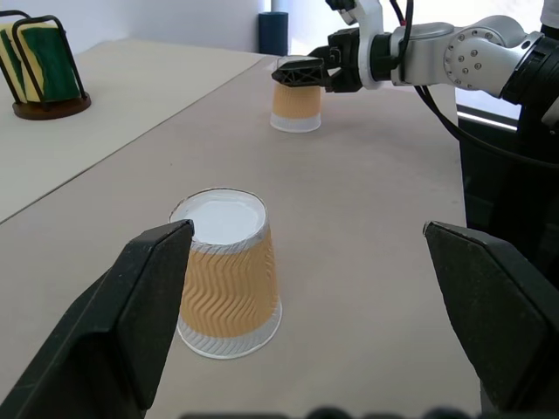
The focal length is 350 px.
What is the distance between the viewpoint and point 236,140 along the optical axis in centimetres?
44.7

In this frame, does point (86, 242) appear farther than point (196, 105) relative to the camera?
No

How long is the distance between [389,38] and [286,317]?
31.6 centimetres

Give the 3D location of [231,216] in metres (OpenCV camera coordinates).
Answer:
(-0.028, 0.005, 0.194)

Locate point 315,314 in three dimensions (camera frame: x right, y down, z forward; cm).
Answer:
(2.3, 7.3, 23.9)

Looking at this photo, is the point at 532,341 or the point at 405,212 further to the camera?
the point at 405,212

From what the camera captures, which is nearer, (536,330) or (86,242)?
(536,330)

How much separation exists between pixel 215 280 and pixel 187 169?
235mm

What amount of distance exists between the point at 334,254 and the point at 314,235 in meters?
0.028

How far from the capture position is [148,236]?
81 millimetres

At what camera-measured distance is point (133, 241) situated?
78mm

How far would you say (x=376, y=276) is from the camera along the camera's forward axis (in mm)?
267

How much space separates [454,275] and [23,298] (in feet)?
0.924

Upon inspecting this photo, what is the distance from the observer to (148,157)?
0.410m

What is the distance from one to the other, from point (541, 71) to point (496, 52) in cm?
4.1

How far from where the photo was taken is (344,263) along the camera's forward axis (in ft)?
0.911

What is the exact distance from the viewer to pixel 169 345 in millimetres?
81

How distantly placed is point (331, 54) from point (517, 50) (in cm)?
18.5

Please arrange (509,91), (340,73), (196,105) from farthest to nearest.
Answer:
(196,105) → (340,73) → (509,91)

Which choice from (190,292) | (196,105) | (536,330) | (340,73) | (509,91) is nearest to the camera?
(536,330)

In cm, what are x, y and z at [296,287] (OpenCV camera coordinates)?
(1.1, 5.9, 25.8)

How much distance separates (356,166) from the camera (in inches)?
15.74

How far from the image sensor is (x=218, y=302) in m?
0.189
